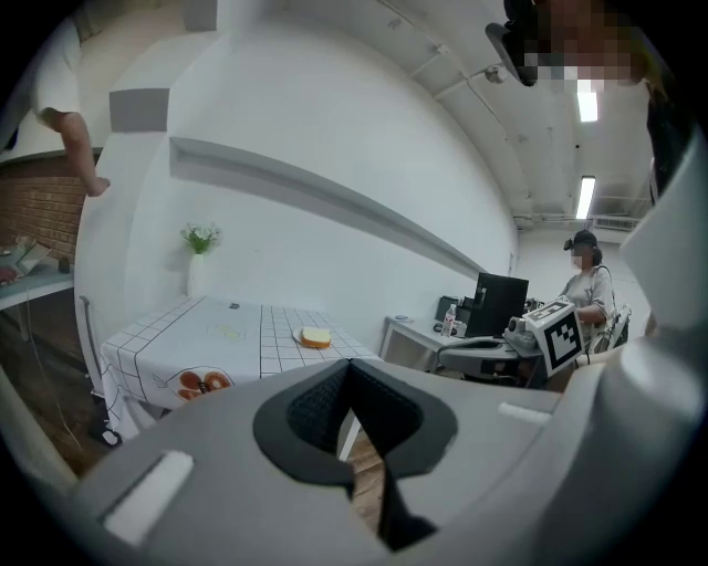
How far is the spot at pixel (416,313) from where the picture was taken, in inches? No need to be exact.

60 inches

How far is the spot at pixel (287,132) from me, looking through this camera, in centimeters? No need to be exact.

63 centimeters

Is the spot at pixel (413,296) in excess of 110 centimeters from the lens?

yes

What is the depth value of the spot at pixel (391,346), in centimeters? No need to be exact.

140 centimeters

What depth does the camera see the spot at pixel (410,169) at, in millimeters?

1065 millimeters

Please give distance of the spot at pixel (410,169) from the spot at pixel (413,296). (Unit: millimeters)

1049 millimeters

